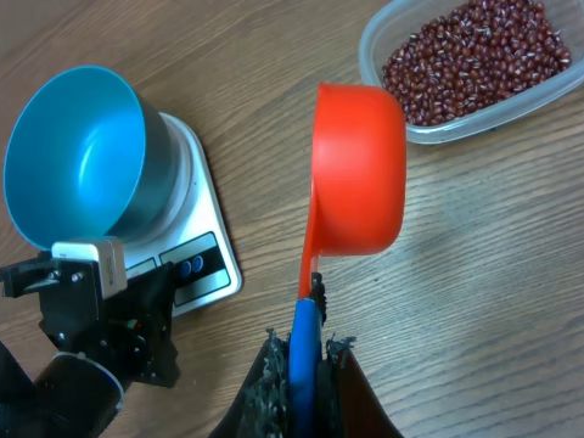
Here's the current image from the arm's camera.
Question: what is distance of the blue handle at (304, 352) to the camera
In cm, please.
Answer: 7.4cm

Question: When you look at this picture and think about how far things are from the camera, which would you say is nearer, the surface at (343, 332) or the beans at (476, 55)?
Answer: the beans at (476, 55)

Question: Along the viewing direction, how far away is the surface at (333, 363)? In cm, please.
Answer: 7.8cm

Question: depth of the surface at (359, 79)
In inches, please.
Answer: 14.8in

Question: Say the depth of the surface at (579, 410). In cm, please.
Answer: 27.1cm

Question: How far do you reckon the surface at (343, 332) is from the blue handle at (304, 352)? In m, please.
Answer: 0.286m

